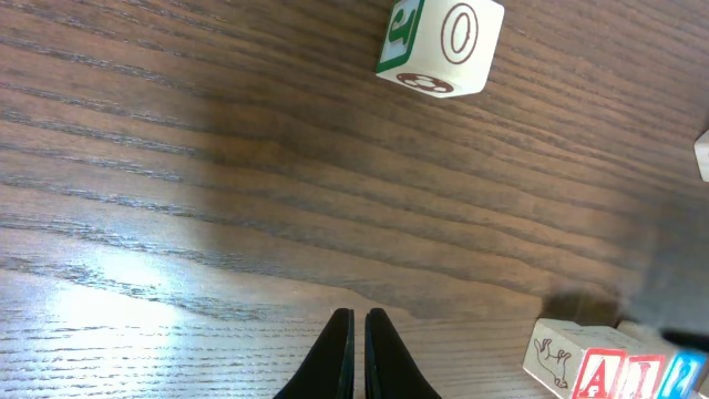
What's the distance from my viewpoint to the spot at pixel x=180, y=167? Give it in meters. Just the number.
0.123

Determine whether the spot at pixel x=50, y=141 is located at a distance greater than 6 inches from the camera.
nope

